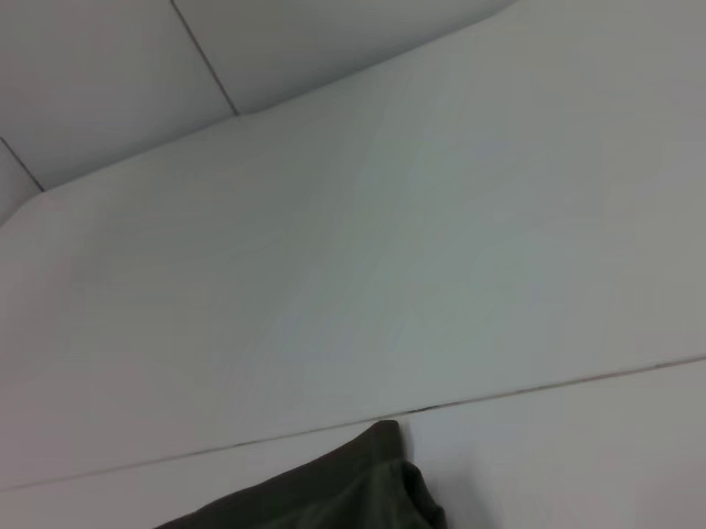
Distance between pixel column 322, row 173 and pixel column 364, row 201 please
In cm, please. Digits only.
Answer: 9.8
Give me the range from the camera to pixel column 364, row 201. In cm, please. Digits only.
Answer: 55.2
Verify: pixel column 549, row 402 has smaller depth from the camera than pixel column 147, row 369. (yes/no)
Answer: Yes
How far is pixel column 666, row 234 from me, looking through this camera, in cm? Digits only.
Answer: 36.7
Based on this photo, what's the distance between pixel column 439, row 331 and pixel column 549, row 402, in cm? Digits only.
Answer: 8.8
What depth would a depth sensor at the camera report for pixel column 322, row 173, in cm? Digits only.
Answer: 63.5
